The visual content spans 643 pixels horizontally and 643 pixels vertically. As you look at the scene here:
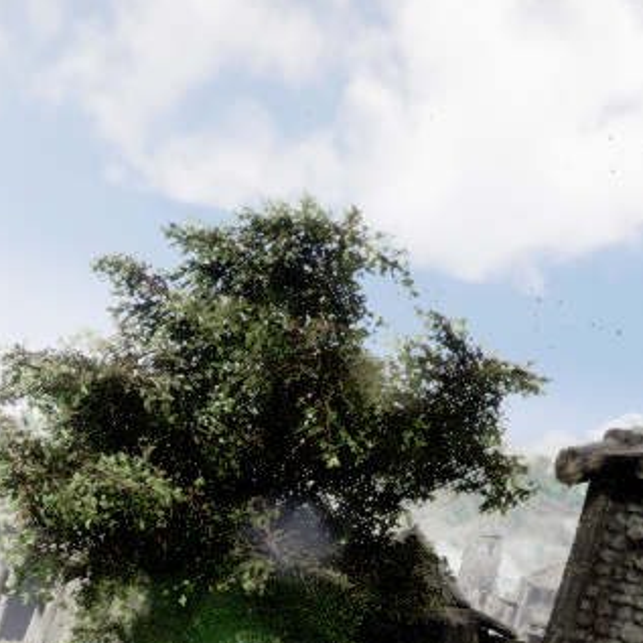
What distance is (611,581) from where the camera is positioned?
821cm

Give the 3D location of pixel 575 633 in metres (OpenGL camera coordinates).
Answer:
(3.55, -4.37, -8.23)

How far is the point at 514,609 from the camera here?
199ft

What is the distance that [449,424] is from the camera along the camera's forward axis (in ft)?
39.8

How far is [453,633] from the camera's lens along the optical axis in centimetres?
1232

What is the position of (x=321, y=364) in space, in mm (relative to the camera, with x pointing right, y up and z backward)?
(20, -751, -10037)

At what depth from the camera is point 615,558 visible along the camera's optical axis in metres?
8.35

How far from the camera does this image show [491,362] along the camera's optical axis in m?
12.2

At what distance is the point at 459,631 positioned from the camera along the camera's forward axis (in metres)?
12.1

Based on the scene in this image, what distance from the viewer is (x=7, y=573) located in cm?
2134

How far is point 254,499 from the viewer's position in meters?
10.2

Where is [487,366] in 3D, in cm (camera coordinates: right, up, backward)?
(301, -90, -1161)
